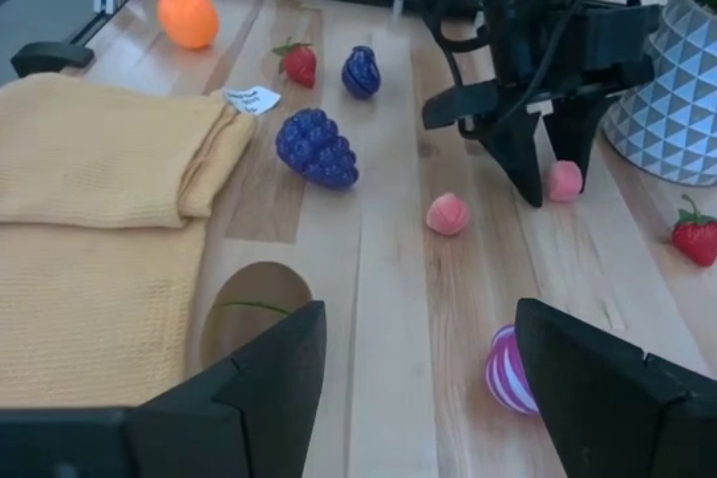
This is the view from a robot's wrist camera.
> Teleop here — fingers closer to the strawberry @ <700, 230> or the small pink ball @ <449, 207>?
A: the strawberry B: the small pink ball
B: the small pink ball
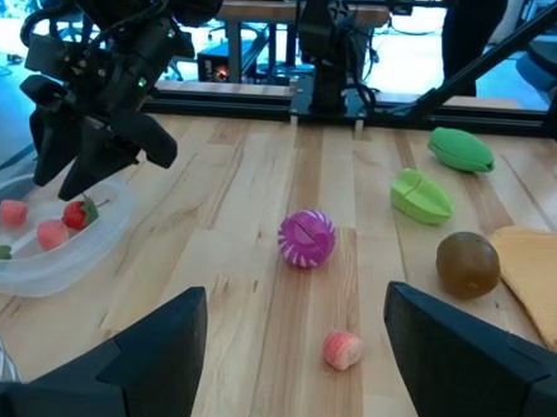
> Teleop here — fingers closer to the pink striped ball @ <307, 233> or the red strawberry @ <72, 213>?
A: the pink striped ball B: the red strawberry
A: the pink striped ball
